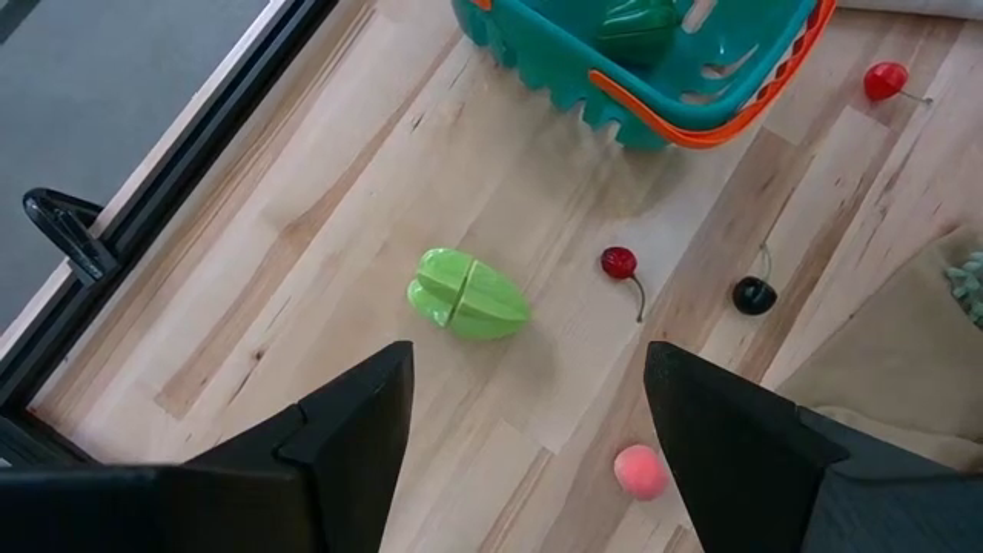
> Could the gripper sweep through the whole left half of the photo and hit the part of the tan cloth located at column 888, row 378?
no
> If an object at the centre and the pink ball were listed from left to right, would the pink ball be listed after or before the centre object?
after
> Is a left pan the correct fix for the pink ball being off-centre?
no
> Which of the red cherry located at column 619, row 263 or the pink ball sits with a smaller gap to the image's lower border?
the pink ball
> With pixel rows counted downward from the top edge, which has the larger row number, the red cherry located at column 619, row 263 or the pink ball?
the pink ball
